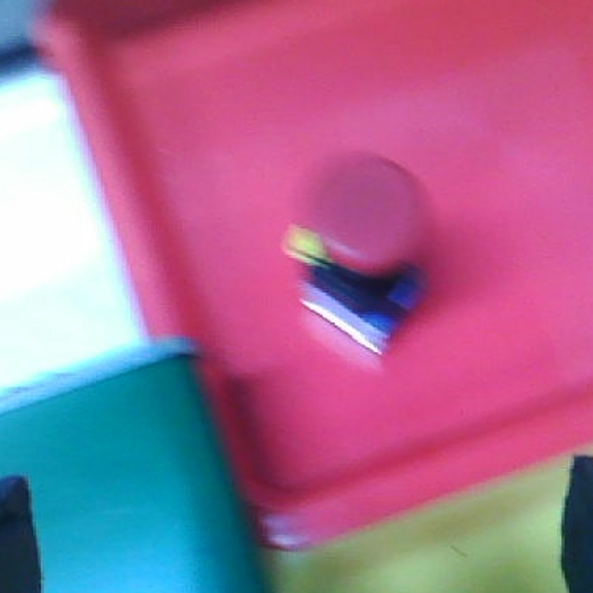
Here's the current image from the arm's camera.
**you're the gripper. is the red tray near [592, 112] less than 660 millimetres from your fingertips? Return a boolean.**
True

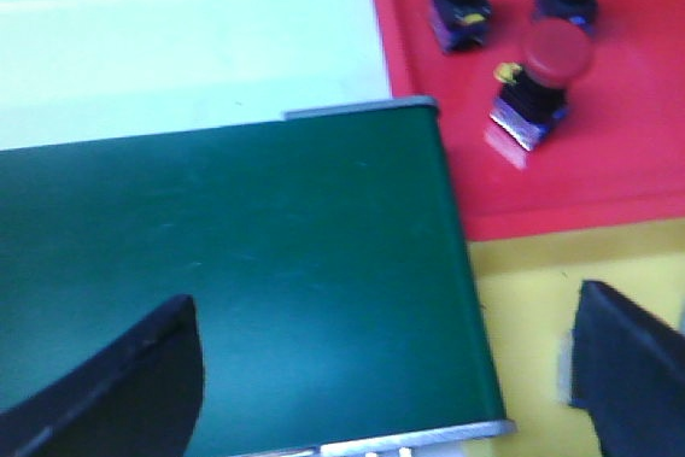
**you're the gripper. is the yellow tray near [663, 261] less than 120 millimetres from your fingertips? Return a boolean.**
False

